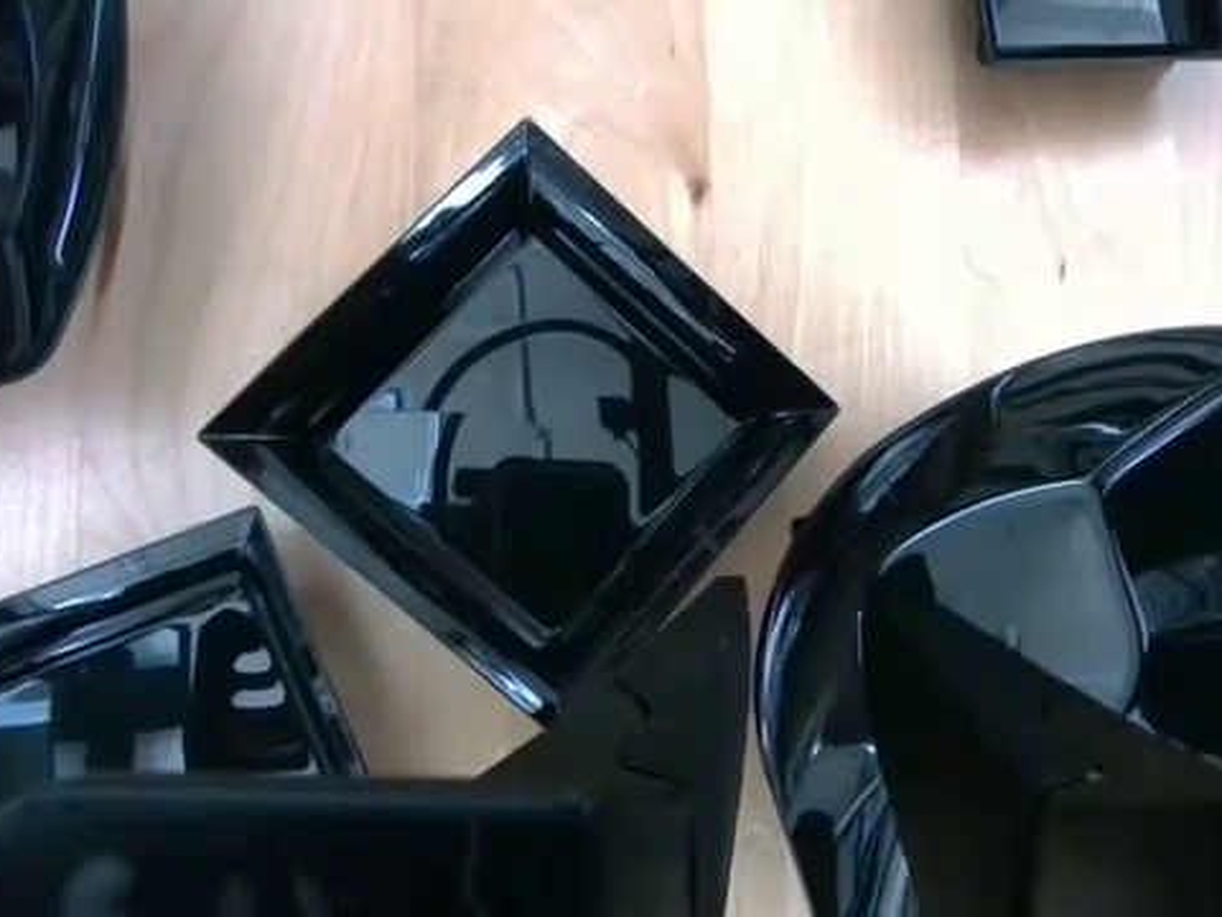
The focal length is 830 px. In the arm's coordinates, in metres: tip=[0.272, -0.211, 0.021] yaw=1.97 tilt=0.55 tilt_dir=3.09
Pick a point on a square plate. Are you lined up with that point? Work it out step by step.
Square plate: pixel (520, 434)
Going straight down, the gripper lands at: (720, 606)
Offset right in the picture ≈ -0.034 m
Offset up in the picture ≈ 0.026 m
Picture right, in the arm's axes = (cos(yaw), sin(yaw)) = (cos(1.97), sin(1.97)) = (-0.389, 0.921)
Picture up, in the arm's axes = (-sin(yaw), cos(yaw)) = (-0.921, -0.389)
Move = offset right · picture right + offset up · picture up = -0.034 · (-0.389, 0.921) + 0.026 · (-0.921, -0.389) = (-0.011, -0.041) m
New position = tip + move = (0.272, -0.211) + (-0.011, -0.041) = (0.261, -0.252) m
Distance to move = √((-0.011)² + (-0.041)²) = 0.042 m
Lined up (within 0.02 m)? 0.042 ≥ 0.02, so no
